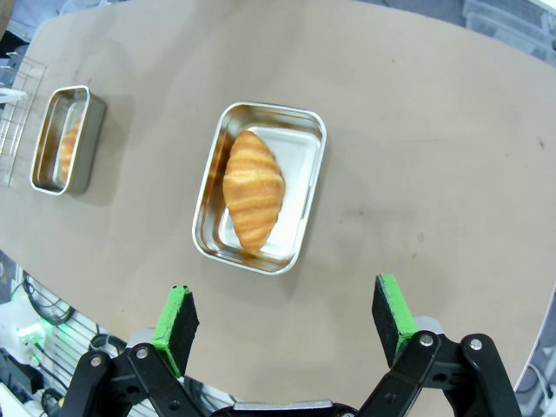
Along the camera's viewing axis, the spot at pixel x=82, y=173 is 444 millimetres out.
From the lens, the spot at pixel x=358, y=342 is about 361 millimetres away.
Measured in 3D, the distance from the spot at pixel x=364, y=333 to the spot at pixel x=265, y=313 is 127 millimetres.
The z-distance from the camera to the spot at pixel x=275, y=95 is 399 millimetres.
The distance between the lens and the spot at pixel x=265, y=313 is 389 millimetres.
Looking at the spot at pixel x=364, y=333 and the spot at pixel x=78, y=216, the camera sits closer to the spot at pixel x=364, y=333.
